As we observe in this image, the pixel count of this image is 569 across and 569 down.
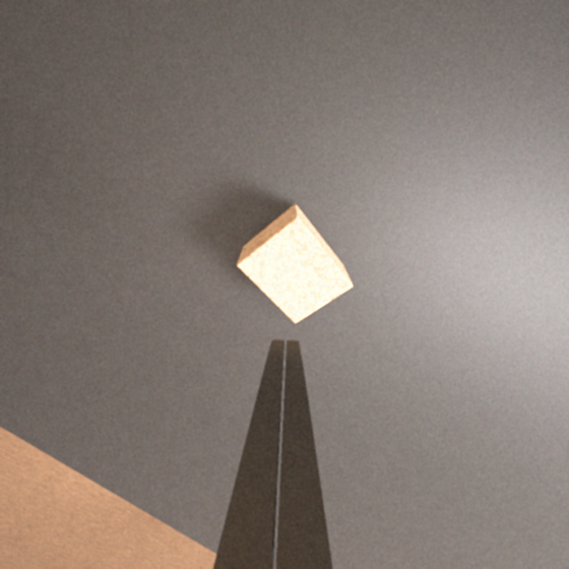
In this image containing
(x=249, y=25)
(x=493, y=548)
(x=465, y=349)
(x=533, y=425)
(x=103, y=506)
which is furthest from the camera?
(x=103, y=506)

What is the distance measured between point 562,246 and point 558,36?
0.141 metres

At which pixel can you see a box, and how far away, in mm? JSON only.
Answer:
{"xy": [294, 265], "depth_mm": 174}

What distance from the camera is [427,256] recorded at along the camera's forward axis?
210 mm

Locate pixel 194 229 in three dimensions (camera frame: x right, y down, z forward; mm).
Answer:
(-69, -42, 199)

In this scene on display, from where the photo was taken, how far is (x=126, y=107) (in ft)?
0.527

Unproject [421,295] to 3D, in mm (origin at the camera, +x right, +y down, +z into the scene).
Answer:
(120, 9, 228)

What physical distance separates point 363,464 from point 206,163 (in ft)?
1.381

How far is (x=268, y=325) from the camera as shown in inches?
9.63

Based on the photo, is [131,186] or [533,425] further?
[533,425]

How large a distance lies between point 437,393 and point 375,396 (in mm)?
69

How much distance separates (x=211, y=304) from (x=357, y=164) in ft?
0.531

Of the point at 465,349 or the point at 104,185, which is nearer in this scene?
the point at 104,185

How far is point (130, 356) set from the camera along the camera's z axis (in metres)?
0.264

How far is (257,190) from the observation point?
0.606ft

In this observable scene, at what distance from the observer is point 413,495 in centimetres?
41.2

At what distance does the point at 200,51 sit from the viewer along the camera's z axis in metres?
0.148

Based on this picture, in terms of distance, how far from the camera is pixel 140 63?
5.91 inches
